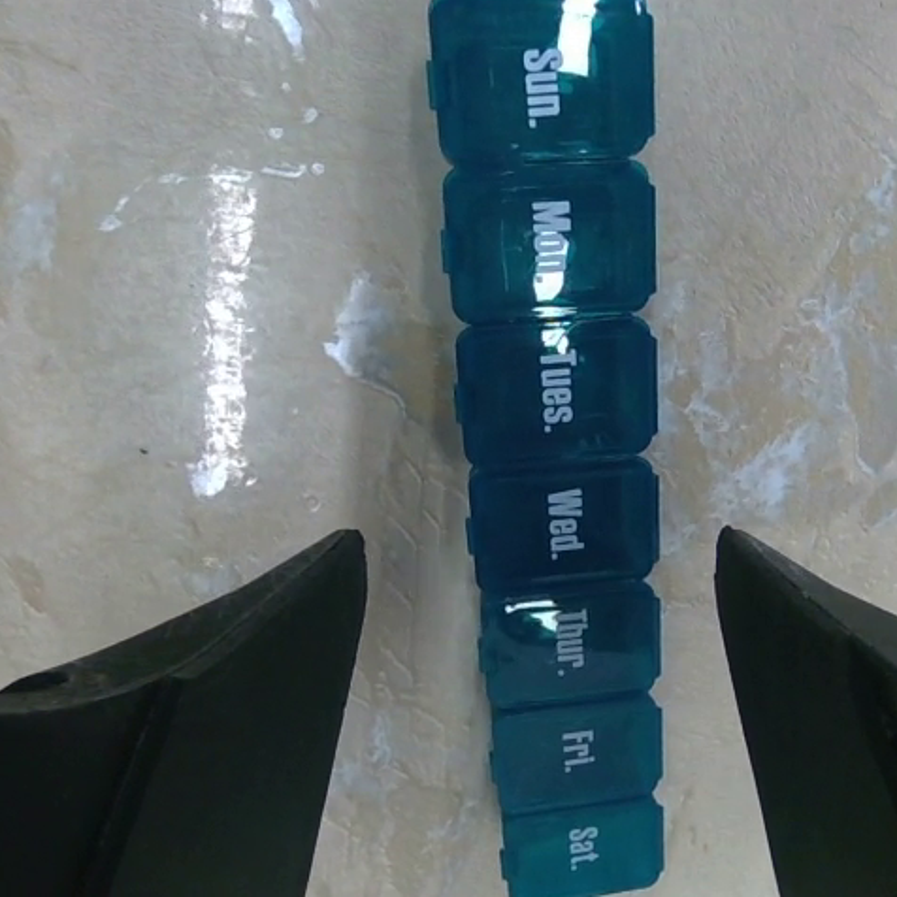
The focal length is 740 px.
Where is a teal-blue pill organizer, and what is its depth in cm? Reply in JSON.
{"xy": [538, 76], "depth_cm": 12.9}
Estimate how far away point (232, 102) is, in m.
0.145
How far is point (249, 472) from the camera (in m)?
0.167
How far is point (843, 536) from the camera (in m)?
0.191
